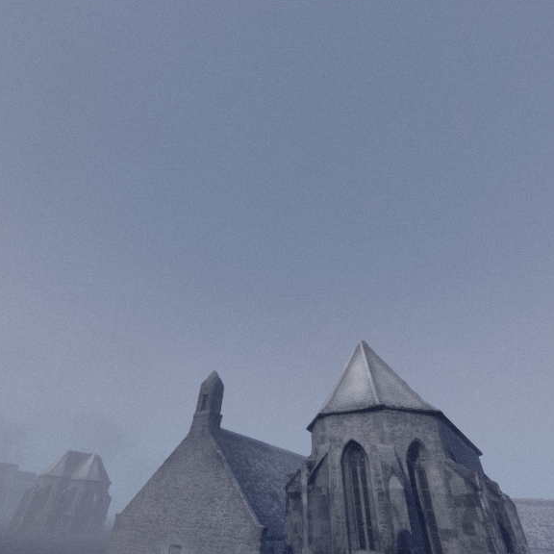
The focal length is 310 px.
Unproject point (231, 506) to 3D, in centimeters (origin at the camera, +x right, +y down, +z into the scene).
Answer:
(-270, 1384, 1803)

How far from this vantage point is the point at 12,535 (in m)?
42.2

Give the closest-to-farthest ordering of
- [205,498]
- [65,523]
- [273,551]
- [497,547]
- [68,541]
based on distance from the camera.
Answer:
[497,547], [273,551], [205,498], [68,541], [65,523]

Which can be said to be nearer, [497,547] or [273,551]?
[497,547]

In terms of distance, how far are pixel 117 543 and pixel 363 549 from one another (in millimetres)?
19539

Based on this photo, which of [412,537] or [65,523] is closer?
[412,537]

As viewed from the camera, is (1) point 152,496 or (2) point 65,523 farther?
(2) point 65,523

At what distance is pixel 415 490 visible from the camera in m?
12.1

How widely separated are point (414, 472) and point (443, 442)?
194 centimetres

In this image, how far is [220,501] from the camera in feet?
61.2

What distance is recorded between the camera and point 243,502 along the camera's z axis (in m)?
17.7

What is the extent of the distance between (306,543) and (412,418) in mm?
6328

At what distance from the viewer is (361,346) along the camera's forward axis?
18.1 meters

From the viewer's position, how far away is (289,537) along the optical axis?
45.6 ft

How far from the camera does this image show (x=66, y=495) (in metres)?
55.1

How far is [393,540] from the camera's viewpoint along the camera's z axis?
1043 cm

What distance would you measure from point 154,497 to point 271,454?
996cm

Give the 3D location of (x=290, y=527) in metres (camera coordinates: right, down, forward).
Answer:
(0.62, 11.75, 14.10)

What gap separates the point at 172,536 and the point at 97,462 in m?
55.9

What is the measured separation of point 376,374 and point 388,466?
4.81 metres

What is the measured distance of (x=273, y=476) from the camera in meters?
23.5

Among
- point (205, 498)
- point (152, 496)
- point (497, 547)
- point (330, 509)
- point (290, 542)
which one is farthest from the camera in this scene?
point (152, 496)

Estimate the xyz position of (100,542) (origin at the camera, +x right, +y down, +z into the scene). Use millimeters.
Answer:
(-23904, 36829, 41206)
